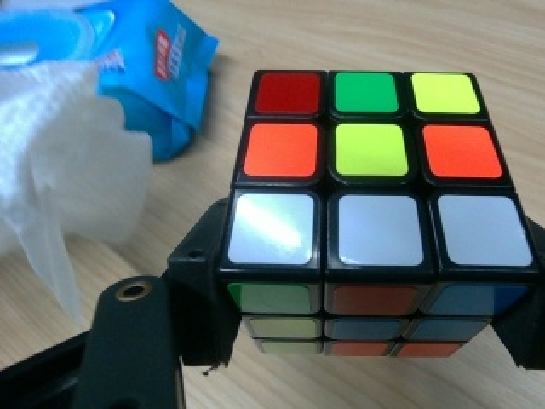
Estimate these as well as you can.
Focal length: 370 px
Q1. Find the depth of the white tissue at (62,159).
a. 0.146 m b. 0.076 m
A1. a. 0.146 m

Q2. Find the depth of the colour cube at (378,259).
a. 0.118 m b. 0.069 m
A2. b. 0.069 m

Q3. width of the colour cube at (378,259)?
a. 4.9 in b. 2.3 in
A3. b. 2.3 in

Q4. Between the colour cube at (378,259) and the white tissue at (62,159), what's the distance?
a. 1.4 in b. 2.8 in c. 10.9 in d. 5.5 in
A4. d. 5.5 in

